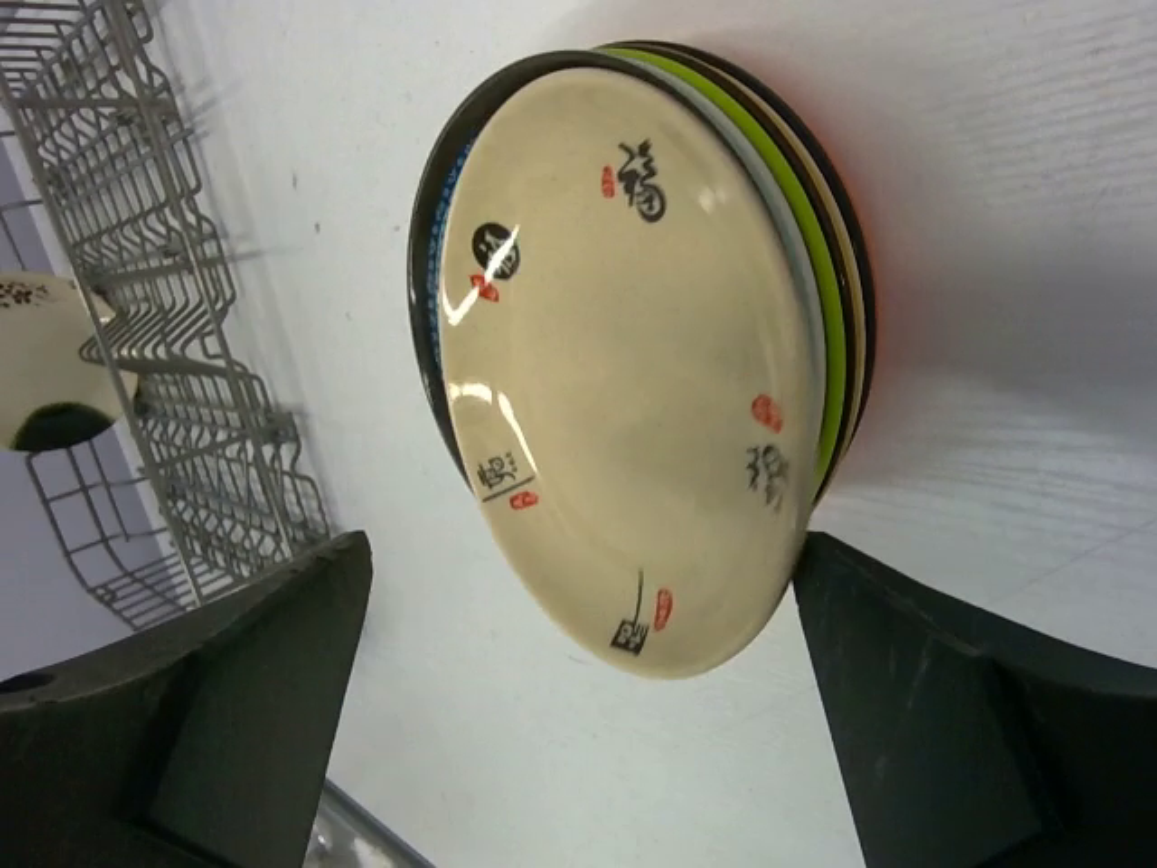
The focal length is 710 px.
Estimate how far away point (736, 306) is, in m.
0.142
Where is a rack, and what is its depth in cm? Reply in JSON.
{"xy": [102, 134], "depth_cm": 49.5}
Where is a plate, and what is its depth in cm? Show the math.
Pixel: (637, 396)
Opposite edges: (565, 72), (695, 673)
Size in pixels = √((695 - 565)² + (673 - 72)²) = 615 px
Actual size ≈ 13.9 cm
Depth = focal length · actual size / size in pixels = 710 · 13.9 / 615 = 16.0 cm
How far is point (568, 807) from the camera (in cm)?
38.9
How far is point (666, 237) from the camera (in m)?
0.149
